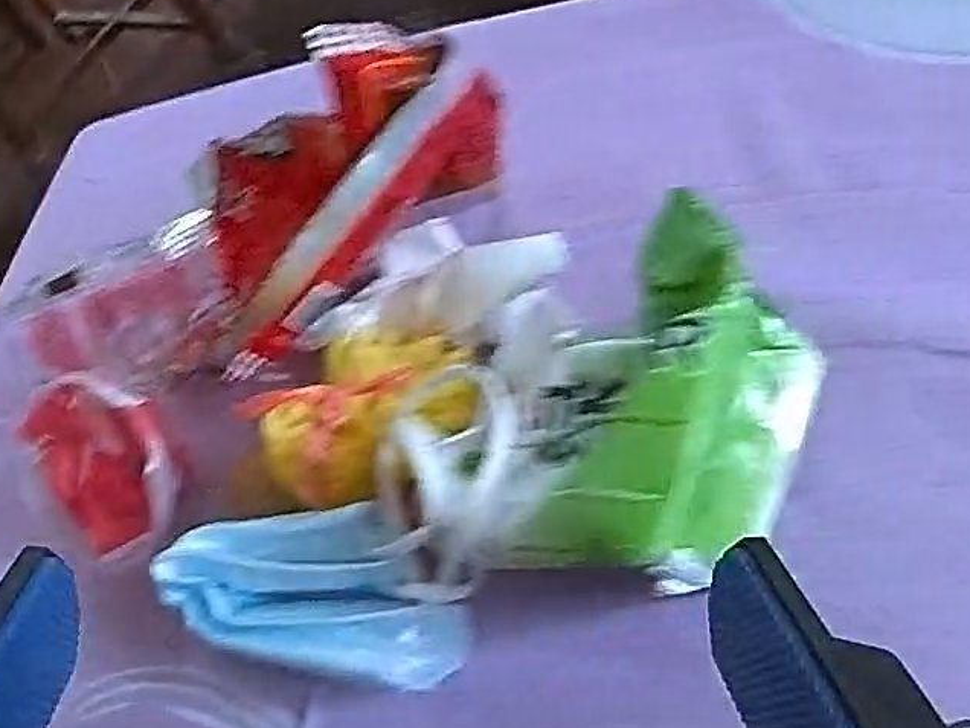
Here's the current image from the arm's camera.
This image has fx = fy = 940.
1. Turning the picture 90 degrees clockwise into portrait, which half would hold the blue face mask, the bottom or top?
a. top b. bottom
a.
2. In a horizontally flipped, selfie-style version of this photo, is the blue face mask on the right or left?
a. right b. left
a.
